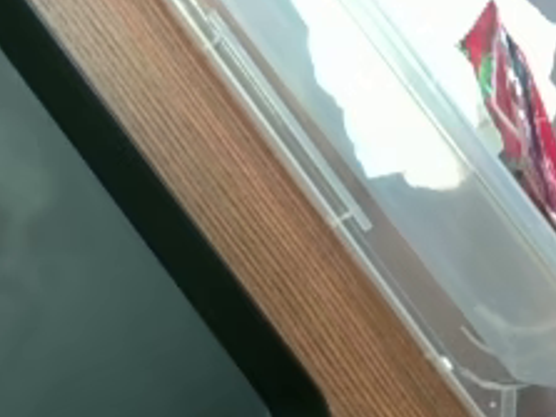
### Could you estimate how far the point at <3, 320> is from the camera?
0.285 m

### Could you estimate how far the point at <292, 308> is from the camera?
0.317 m

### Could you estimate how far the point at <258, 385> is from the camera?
0.306 m

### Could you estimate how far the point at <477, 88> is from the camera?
0.321 m

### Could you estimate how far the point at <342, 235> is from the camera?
0.327 m

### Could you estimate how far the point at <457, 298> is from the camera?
0.324 m

